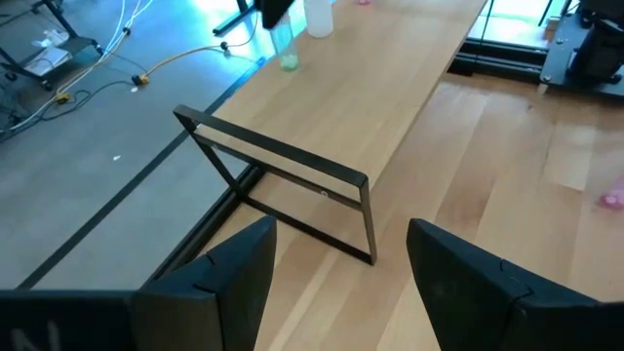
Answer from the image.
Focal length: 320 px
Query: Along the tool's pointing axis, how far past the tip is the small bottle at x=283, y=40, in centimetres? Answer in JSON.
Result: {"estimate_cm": 28.3}
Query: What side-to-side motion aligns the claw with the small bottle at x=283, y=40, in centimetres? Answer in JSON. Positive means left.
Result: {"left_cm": 4.6}
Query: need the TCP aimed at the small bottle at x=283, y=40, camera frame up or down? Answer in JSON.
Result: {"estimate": "up"}
